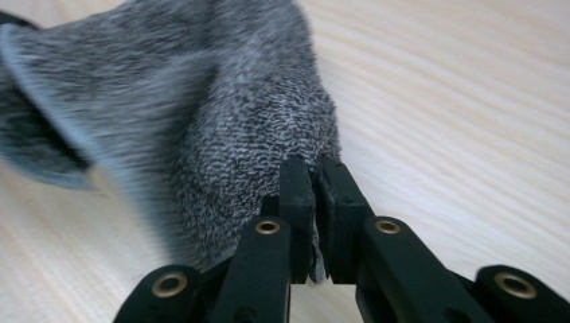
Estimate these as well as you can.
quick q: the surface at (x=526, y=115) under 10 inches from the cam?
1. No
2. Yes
2
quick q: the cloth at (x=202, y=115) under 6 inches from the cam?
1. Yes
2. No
1
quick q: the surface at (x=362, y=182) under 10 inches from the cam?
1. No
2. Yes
2
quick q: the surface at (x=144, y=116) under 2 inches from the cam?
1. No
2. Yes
1
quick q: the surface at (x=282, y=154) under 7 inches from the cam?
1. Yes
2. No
1
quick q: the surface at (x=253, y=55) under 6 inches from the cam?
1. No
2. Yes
2
